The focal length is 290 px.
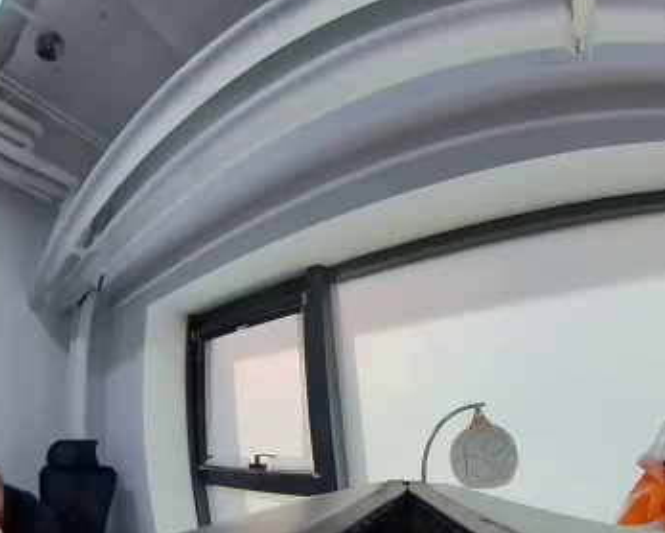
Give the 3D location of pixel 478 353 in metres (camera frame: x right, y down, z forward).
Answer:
(0.498, 0.289, 0.878)

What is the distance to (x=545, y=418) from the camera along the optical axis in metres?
0.669

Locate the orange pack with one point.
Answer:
[664,503]

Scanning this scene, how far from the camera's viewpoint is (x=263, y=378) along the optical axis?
4.402ft

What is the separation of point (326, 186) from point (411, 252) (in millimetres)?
393

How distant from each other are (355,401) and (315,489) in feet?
1.309

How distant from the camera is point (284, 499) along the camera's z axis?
1050 millimetres

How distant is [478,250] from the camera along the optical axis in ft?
3.363

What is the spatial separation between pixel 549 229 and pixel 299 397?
1225mm

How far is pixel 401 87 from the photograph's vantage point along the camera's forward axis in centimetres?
80.7

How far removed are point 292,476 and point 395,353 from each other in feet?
2.252

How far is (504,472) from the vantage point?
34.8 centimetres

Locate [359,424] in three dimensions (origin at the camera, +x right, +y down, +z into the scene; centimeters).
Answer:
(8.6, 61.1, 101.3)

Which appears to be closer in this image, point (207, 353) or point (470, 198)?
point (470, 198)

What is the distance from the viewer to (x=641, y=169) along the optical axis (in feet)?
2.040

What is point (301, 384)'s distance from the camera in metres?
1.209

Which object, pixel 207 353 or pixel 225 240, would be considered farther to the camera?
pixel 207 353

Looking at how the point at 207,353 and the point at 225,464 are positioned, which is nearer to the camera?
the point at 225,464
